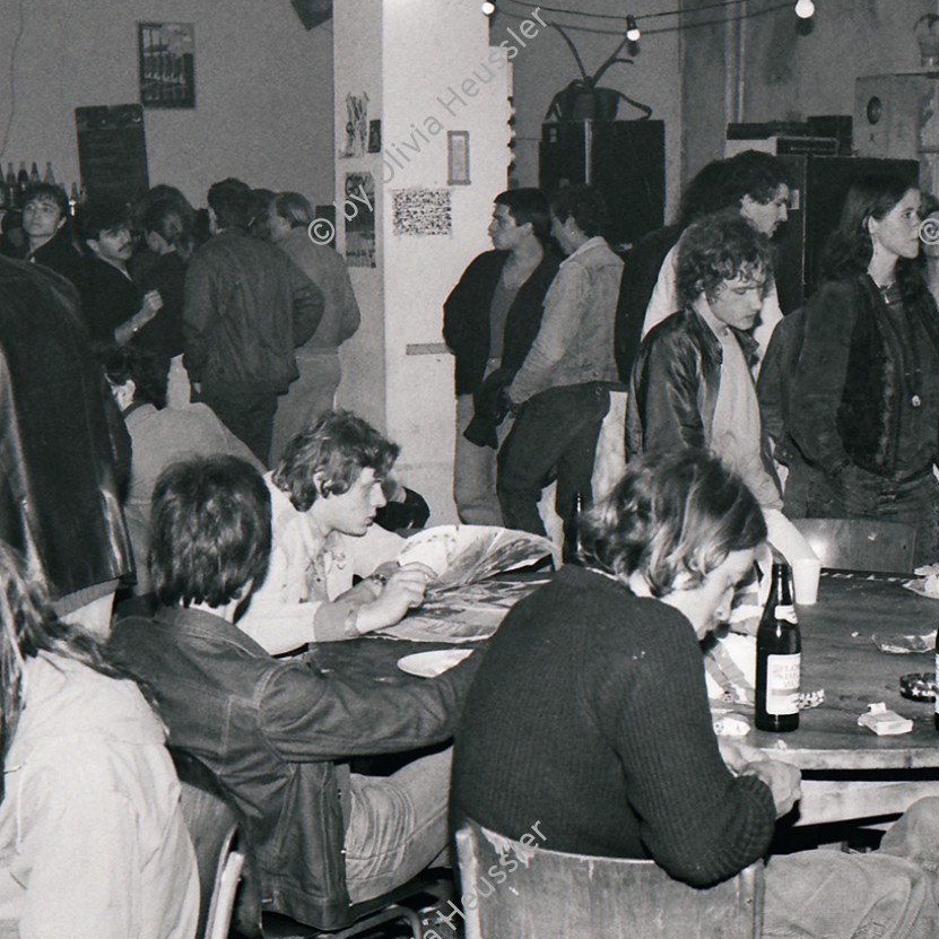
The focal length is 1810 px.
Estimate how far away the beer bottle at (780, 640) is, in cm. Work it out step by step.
Edge pixels: (781, 554), (776, 730)
Real size ≈ 28.5 cm
Size in the image = √((781 − 776)² + (730 − 554)²) = 176 px
Distance = focal length × real size / size in the image = 1810 × 28.5 / 176 = 293.1 cm
